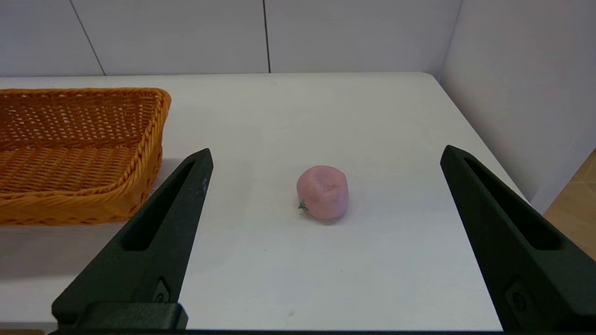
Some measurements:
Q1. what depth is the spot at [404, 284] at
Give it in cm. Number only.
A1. 32.4

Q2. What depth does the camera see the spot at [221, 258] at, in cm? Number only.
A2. 35.7

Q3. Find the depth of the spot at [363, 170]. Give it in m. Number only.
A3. 0.461

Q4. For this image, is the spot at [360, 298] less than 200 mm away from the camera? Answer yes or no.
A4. no

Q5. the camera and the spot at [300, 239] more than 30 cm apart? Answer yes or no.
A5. yes

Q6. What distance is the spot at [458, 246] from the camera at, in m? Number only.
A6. 0.356

